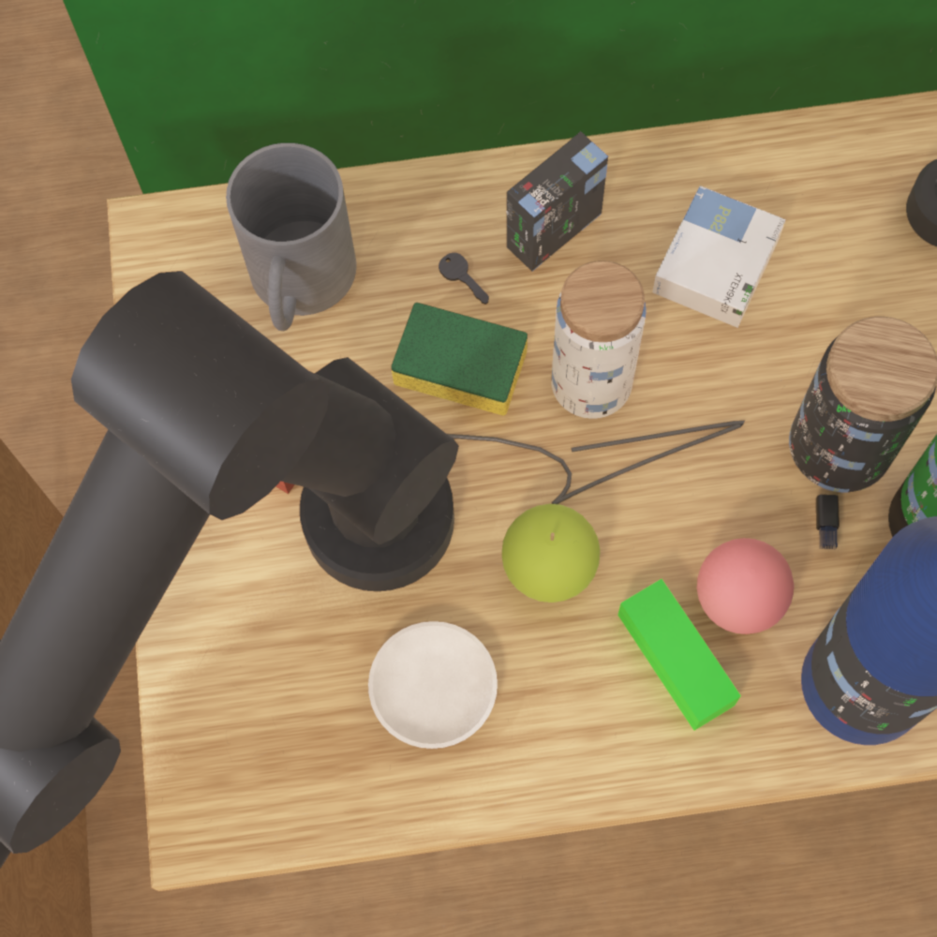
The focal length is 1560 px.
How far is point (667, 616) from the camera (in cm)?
108.4
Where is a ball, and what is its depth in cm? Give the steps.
Position in the image: (745, 586)
Edge pixels: (697, 586), (793, 586)
Span in the image = 793 - 697 = 96 px
Real span ≈ 6.5 cm
Distance = focal length × real span / span in the image = 1560 × 6.5 / 96 = 105.6 cm
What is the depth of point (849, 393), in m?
1.016
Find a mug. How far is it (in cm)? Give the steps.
Position in the image: (287, 211)
Edge pixels: (269, 146), (322, 310)
Span in the image = √((322 - 269)² + (310 - 146)²) = 172 px
Real span ≈ 13.3 cm
Distance = focal length × real span / span in the image = 1560 × 13.3 / 172 = 120.6 cm
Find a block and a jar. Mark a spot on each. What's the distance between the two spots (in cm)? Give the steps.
Block: at (677, 654), depth ≈ 107.4 cm
Jar: at (863, 403), depth ≈ 101.3 cm
Gap across the image ≈ 20.4 cm
Depth gap = 107.4 - 101.3 = 6.1 cm
Straight-line distance = √(gap across the image² + depth gap²) = √(20.4² + 6.1²) = 21.3 cm
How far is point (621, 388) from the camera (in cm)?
112.9
